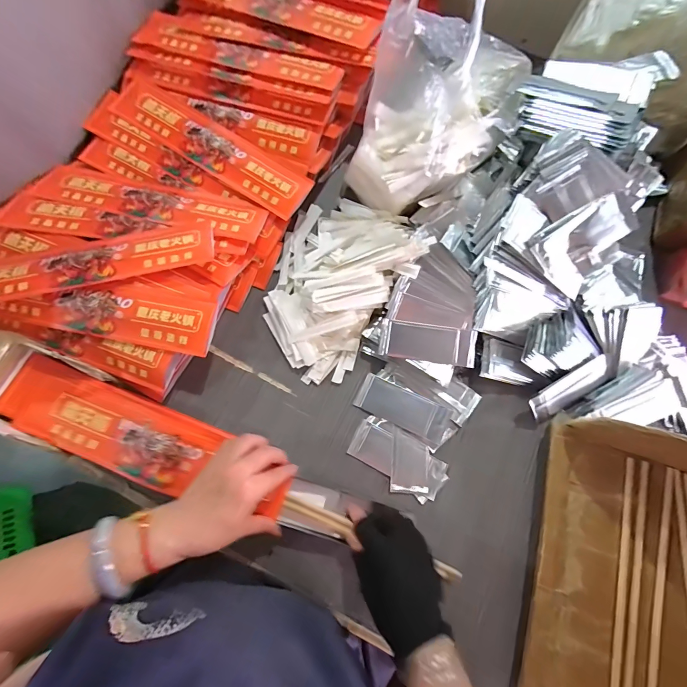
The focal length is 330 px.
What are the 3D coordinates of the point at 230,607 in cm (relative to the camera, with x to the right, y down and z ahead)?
(-8.9, 20.7, 26.1)

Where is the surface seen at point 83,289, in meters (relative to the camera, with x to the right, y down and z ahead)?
(-0.334, -0.069, 0.427)

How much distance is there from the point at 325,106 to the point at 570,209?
35.5cm

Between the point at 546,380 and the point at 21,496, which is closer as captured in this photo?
the point at 546,380

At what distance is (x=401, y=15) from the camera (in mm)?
322

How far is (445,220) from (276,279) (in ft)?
0.821

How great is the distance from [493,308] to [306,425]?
28.3 cm

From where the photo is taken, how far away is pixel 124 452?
1.271 feet

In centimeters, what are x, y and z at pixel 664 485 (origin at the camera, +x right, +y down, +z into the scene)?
(40.2, 17.8, 41.6)

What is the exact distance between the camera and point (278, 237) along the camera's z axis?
0.495 meters

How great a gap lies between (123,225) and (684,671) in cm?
87.0

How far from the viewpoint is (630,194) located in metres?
0.385

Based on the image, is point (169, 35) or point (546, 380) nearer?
point (546, 380)

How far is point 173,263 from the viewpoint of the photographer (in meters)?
0.435

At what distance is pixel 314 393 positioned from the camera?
0.452m

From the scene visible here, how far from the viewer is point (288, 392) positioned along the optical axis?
1.482 ft

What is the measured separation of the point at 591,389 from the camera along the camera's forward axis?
0.451 metres

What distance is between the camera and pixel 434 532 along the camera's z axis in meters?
0.409

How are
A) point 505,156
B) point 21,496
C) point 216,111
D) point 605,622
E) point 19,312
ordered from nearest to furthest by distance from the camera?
point 605,622, point 19,312, point 216,111, point 505,156, point 21,496

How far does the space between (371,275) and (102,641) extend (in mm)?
400

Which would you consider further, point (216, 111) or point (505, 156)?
point (505, 156)

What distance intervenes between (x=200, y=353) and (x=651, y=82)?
0.648 metres

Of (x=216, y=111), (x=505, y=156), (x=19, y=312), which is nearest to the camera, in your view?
(x=19, y=312)
